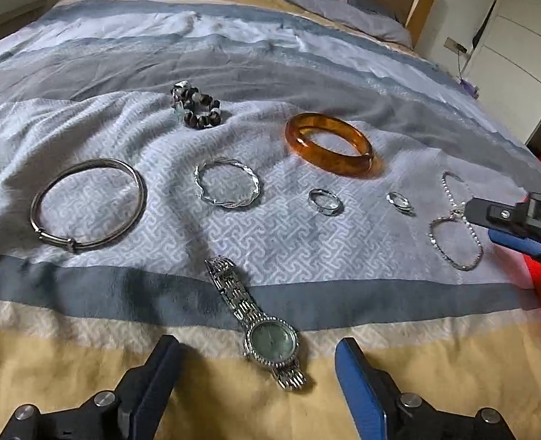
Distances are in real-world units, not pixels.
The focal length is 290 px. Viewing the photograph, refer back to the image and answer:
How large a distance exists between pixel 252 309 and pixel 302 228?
57 millimetres

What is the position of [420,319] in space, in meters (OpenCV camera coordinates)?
(0.081, 0.050, 0.135)

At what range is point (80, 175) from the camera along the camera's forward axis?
14.8cm

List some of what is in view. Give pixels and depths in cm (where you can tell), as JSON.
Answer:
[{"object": "bed", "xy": [14, 394]}, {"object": "watch", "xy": [259, 327], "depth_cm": 11.5}]

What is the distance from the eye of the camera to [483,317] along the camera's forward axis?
14.9 cm

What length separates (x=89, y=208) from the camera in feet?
0.442

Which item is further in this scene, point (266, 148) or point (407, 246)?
point (266, 148)

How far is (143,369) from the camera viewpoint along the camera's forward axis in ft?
0.253

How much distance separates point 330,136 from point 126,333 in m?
0.212

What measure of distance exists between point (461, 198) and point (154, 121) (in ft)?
0.918

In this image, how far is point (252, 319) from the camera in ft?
0.383

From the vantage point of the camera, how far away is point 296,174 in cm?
18.9

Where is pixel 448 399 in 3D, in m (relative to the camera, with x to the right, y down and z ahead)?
(0.090, 0.083, 0.103)

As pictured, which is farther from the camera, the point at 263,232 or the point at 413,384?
the point at 263,232

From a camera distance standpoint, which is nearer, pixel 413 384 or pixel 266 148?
pixel 413 384

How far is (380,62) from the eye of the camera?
61.0 cm

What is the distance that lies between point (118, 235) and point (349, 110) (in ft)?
0.849

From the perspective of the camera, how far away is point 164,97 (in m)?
0.225
